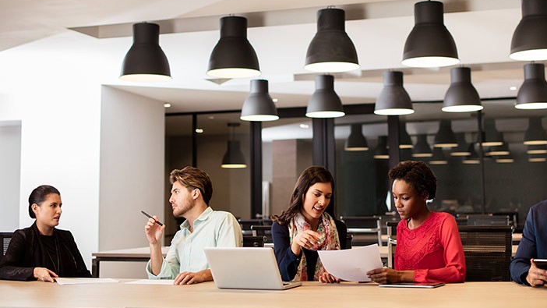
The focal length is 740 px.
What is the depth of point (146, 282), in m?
3.81
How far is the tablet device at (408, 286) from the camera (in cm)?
339.3
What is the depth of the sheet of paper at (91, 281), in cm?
393.9
